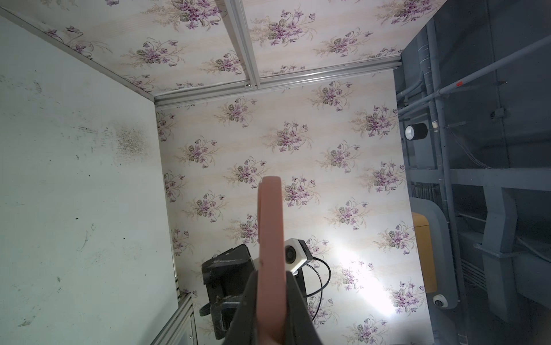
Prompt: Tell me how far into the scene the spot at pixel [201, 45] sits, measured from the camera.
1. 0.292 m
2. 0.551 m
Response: 2.

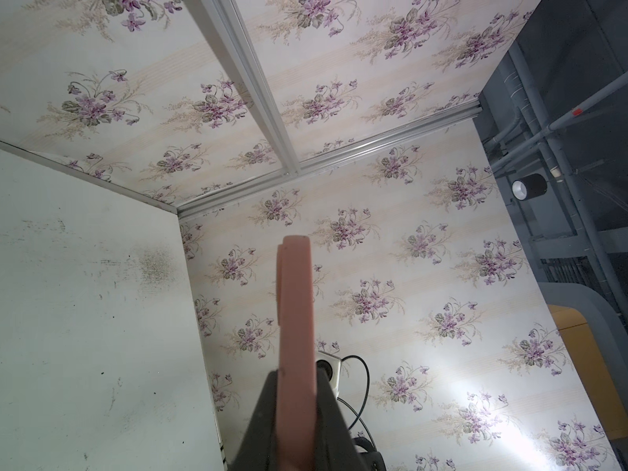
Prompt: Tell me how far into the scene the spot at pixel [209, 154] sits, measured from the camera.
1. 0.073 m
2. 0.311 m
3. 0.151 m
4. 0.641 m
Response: 4.

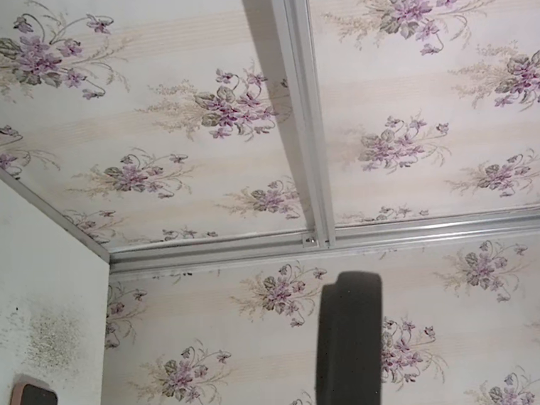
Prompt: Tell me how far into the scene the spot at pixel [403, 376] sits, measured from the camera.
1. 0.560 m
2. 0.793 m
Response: 2.

